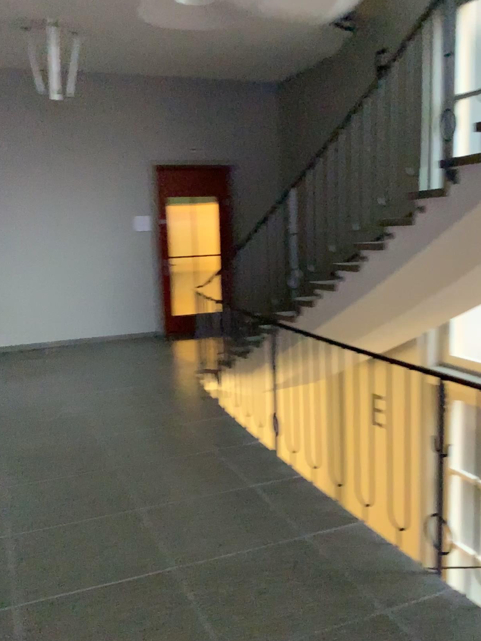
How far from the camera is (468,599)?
254cm

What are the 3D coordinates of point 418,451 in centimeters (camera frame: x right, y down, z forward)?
(79, 58, 279)

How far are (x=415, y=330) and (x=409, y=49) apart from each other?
214cm

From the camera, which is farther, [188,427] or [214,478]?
[188,427]

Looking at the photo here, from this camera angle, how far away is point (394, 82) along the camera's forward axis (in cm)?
388

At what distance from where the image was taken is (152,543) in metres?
3.10

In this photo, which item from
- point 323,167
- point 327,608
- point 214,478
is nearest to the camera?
point 327,608

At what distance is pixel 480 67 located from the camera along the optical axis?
10.6 feet

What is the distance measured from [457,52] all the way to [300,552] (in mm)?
2718

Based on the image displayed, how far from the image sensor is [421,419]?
2.75 metres

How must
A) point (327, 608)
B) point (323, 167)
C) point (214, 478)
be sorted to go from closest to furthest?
point (327, 608) → point (214, 478) → point (323, 167)

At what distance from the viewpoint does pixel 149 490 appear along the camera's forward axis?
3730 millimetres

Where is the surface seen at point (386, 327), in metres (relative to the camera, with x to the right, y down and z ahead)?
(1.14, 0.06, 4.92)

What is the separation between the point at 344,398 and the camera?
328 cm

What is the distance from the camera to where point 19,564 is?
294 cm

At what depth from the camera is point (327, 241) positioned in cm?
484

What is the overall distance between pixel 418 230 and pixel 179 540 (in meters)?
2.27

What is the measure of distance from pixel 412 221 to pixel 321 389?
1.22 metres

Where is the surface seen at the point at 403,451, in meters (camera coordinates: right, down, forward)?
(0.77, 0.62, 2.94)

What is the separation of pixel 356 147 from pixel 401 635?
10.1 ft

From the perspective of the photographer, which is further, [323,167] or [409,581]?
[323,167]

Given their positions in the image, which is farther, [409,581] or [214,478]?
[214,478]

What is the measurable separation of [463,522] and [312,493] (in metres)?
1.17
